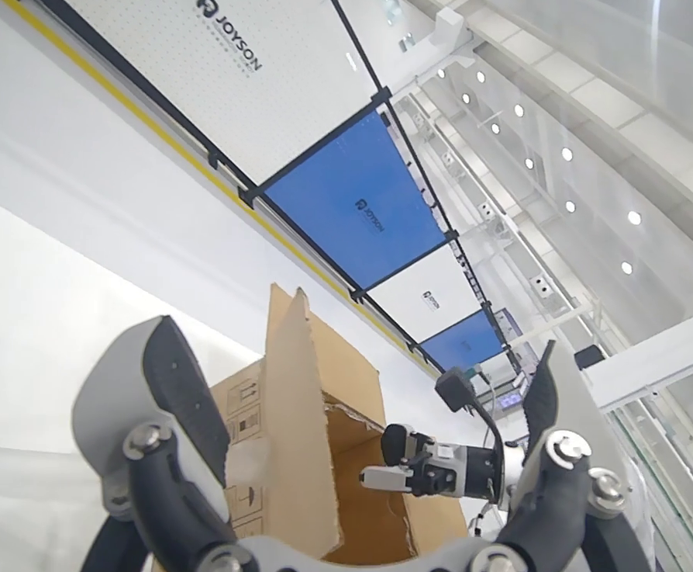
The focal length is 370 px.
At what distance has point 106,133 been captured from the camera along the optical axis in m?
1.733

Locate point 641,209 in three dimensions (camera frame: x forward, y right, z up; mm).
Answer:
(7248, 5969, 1583)

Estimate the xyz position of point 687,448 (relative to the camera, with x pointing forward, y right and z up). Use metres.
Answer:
(6.447, 6.783, -3.187)

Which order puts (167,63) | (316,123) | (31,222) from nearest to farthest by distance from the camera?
(31,222), (167,63), (316,123)

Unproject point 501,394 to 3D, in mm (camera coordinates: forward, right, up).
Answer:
(5826, 2546, -1781)

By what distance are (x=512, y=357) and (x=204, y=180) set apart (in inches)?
184.58

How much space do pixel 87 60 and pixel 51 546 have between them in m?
2.310

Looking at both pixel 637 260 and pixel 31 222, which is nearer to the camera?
pixel 31 222

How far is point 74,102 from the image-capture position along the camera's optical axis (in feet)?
5.431

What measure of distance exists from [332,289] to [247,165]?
1210mm

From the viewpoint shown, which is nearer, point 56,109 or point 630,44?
point 56,109

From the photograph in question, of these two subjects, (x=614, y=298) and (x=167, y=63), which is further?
(x=614, y=298)

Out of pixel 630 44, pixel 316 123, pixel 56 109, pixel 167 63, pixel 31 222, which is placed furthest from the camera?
pixel 630 44

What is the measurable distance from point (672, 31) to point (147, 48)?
819.5 centimetres

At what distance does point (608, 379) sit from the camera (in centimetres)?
593.6

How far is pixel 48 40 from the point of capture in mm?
1706

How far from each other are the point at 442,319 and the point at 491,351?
1298mm

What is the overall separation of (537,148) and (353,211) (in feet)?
24.257

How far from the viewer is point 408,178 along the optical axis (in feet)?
9.313

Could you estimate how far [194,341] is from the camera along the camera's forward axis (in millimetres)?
581

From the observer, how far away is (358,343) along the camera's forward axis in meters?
3.094

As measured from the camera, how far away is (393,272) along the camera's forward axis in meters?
3.506

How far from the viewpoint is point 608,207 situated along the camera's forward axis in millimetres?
7434
